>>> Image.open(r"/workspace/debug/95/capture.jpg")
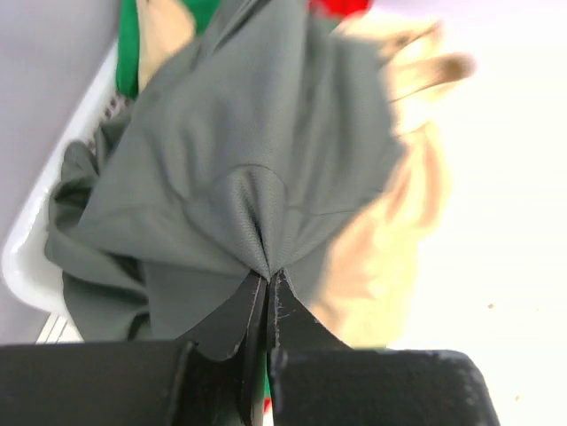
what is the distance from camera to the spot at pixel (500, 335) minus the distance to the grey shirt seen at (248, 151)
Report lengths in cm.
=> about 24.6 cm
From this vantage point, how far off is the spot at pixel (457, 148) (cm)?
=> about 45.2 cm
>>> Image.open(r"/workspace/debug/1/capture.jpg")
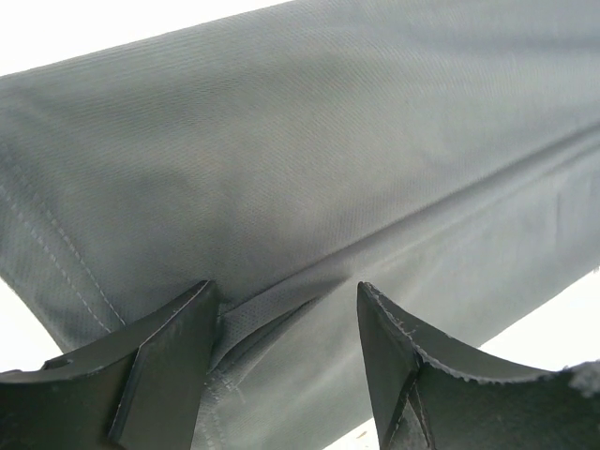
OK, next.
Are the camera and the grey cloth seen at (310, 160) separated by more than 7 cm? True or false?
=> true
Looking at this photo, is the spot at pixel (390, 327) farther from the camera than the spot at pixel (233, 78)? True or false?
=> false
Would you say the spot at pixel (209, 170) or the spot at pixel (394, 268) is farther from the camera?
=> the spot at pixel (394, 268)
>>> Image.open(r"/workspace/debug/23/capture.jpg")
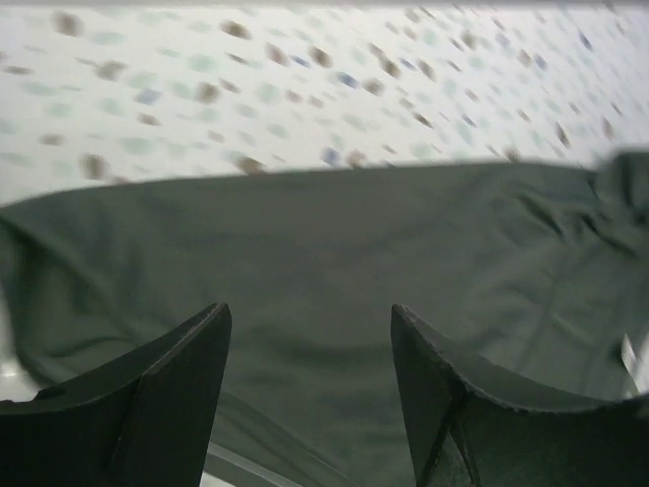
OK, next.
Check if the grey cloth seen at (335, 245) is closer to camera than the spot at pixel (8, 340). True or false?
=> false
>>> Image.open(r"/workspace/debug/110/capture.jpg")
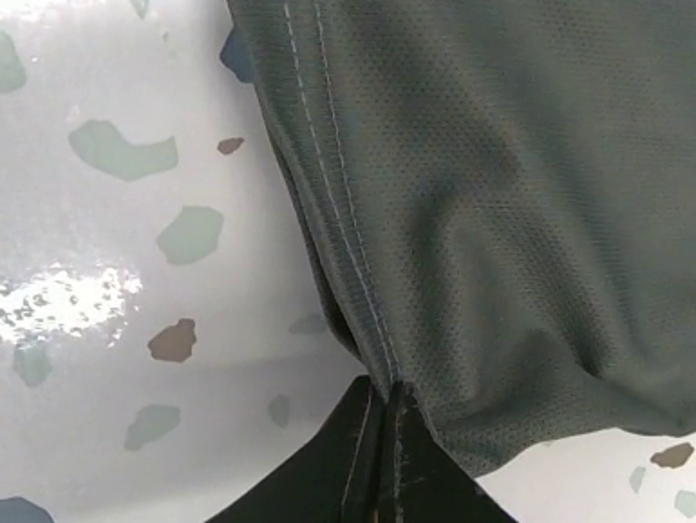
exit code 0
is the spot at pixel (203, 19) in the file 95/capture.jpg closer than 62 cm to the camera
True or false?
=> true
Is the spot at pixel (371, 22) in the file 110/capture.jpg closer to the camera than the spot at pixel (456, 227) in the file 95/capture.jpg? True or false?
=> true
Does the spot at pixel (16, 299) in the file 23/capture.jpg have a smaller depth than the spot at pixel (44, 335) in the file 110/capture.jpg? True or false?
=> false
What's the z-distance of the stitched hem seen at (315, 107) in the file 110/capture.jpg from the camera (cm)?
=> about 14.3 cm
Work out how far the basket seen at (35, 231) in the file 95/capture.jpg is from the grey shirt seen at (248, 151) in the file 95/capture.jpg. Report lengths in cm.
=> about 19.8 cm
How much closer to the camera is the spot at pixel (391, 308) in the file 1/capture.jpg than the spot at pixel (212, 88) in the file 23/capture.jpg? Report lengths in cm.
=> 21.4 cm
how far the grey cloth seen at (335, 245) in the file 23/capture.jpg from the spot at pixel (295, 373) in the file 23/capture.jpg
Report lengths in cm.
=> about 10.6 cm
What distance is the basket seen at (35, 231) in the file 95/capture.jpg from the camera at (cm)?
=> about 25.2 cm
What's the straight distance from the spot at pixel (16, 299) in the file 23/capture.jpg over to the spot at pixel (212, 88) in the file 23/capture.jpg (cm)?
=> about 20.9 cm
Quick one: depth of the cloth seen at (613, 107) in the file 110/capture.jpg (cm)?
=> about 15.5 cm
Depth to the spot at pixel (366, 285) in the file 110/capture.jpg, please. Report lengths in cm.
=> about 15.2 cm
